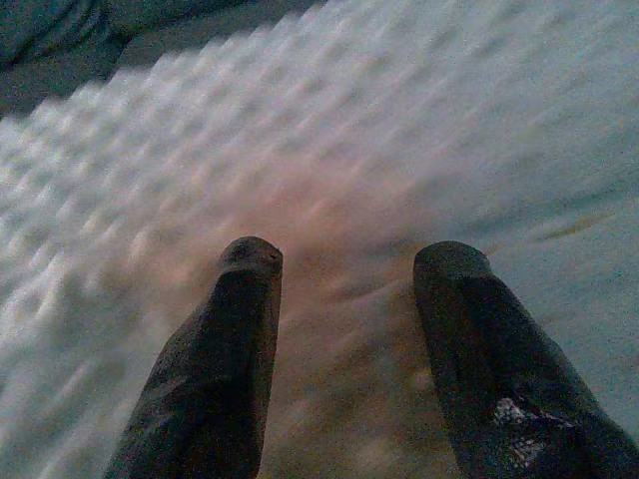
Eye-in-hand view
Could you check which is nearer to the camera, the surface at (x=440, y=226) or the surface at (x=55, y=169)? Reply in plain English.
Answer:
The surface at (x=440, y=226) is closer to the camera.
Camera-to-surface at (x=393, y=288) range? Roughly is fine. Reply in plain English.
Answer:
Its depth is about 10 centimeters.
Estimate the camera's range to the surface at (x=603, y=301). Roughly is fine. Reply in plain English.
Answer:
9 centimeters.
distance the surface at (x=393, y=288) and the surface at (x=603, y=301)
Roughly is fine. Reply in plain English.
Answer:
Straight line: 5 centimeters.
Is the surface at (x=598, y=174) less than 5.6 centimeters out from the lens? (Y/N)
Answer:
N
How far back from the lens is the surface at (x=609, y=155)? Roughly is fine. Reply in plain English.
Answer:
Depth: 11 centimeters.
